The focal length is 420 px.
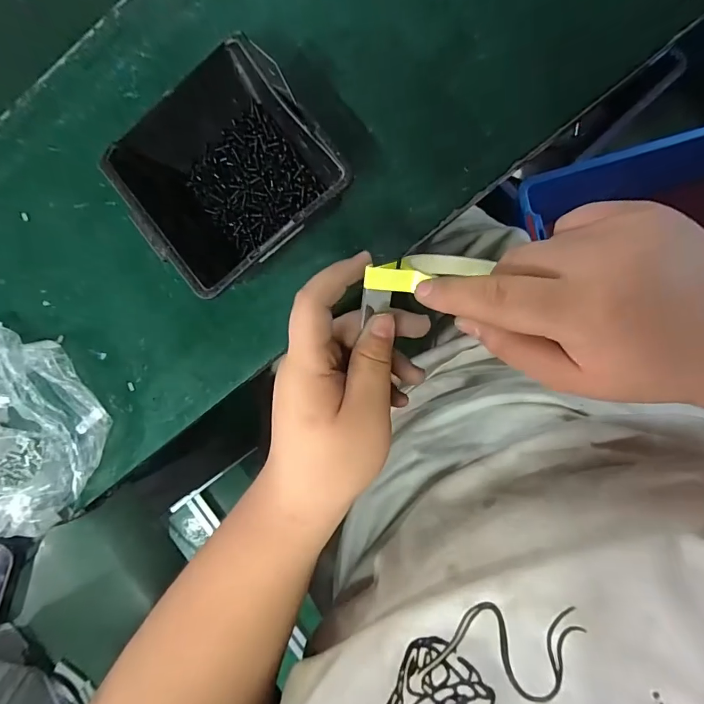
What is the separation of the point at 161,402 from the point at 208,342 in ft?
0.196

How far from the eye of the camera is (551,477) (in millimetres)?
248

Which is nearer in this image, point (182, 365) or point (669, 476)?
point (669, 476)

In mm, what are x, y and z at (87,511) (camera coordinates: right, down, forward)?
(-207, 125, 331)

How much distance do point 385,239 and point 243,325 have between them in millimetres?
122

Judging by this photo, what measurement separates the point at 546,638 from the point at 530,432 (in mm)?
135

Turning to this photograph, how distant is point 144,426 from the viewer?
32.9 centimetres

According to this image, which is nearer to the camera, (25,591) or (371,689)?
(371,689)

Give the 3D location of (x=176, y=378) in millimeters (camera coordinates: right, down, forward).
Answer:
(-135, 21, 325)

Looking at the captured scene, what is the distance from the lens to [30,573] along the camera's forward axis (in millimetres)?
332

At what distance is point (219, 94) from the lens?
0.948ft

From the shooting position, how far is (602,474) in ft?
0.778

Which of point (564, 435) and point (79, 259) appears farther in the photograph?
point (79, 259)

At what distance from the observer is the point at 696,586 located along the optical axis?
158 millimetres

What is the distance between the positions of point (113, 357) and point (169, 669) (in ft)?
0.703

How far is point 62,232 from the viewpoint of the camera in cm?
33.4

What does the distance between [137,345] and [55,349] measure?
0.062m

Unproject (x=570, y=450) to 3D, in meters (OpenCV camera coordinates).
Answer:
(0.137, 0.062, 0.266)

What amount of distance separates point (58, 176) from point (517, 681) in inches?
17.07

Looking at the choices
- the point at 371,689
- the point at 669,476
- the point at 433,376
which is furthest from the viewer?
the point at 433,376

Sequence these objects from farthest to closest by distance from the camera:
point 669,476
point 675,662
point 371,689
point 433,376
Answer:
point 433,376, point 669,476, point 371,689, point 675,662

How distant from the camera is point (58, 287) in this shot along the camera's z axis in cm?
33.8

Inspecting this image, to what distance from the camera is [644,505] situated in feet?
0.675
